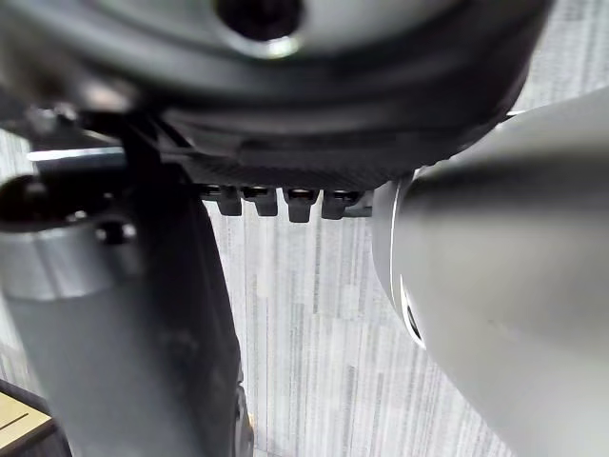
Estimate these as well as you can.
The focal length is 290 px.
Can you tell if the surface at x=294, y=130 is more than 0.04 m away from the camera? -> Yep.
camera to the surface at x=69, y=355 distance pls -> Roughly 4.9 cm.
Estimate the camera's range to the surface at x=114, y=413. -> Roughly 5.5 cm.
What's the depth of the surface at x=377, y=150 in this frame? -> Roughly 5.9 cm.
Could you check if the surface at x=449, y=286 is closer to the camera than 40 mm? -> Nope.
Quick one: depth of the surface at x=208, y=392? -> Roughly 6.8 cm.
